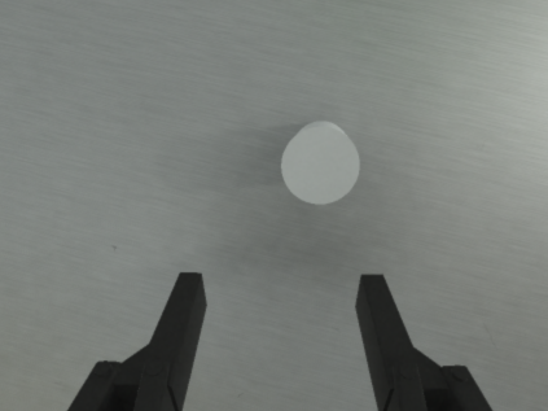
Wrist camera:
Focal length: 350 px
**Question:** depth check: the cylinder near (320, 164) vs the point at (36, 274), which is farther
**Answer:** the point at (36, 274)

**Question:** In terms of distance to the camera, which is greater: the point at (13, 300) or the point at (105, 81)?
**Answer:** the point at (13, 300)

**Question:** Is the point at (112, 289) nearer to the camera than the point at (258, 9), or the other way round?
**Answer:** the point at (258, 9)

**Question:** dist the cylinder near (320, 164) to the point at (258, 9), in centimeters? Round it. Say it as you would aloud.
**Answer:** nine centimetres

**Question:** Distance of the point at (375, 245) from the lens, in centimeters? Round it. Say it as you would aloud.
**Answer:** nineteen centimetres

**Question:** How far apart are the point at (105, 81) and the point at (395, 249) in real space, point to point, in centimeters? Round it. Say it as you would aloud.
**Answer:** eighteen centimetres

